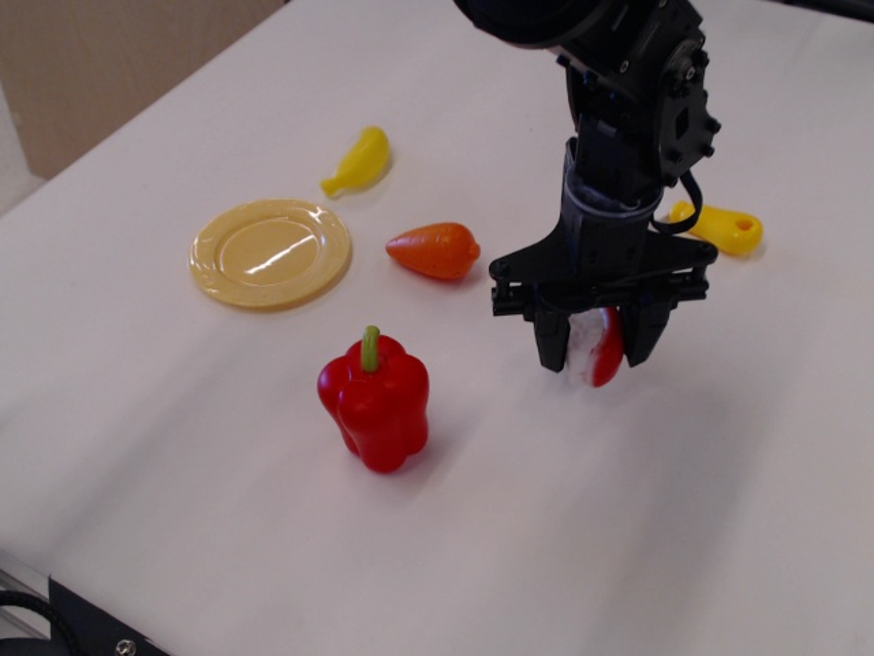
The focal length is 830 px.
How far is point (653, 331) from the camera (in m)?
0.40
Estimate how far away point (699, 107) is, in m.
0.30
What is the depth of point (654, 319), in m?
0.39
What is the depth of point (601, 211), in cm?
33.0
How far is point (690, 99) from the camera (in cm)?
29.4
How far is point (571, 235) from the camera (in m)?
0.37
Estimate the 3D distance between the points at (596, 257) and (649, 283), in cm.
4.3
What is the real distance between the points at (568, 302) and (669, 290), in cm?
4.6
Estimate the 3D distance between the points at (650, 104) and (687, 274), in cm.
10.2
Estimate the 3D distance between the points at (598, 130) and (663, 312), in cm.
10.8
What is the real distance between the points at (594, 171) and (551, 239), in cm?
6.0
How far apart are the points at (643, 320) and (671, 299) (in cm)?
1.7
